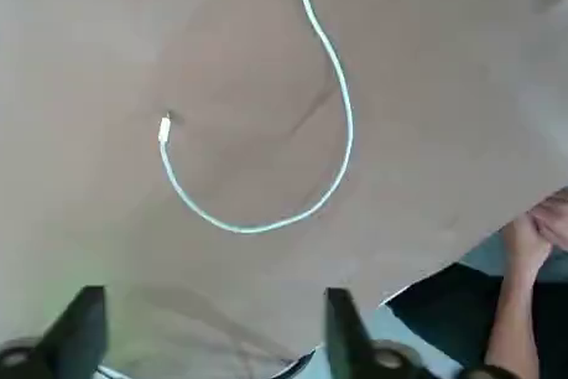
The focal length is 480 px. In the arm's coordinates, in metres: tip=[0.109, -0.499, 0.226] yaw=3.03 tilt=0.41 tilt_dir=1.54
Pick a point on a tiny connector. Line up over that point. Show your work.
Tiny connector: pixel (165, 123)
Going straight down, the gripper lands at: (225, 56)
Gap right in the picture: about -0.050 m
Gap up in the picture: about -0.056 m
Picture right, in the arm's axes = (cos(yaw), sin(yaw)) = (cos(3.03), sin(3.03)) = (-0.994, 0.111)
Picture up, in the arm's axes = (-sin(yaw), cos(yaw)) = (-0.111, -0.994)
Move = gap right * picture right + gap up * picture up = -0.050 * (-0.994, 0.111) + (-0.056) * (-0.111, -0.994) = (0.056, 0.050) m
New position = tip + move = (0.109, -0.499) + (0.056, 0.050) = (0.165, -0.449) m
Distance to move = sqrt(0.056^2 + 0.050^2) = 0.075 m
Lined up already (within 0.02 m)? 0.075 >= 0.02, so no
